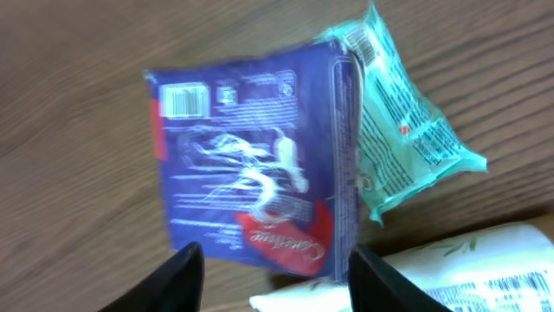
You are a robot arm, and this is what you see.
### 7.5 centimetres: is the point at [431, 129] farther than that from the camera?
[A] Yes [B] No
A

### The point at [365, 209] or the point at [357, 118]: which one is farther away from the camera?
[A] the point at [357, 118] [B] the point at [365, 209]
B

### please estimate depth for the point at [452, 296]
[A] 16.5 centimetres [B] 10.3 centimetres [C] 6.5 centimetres
A

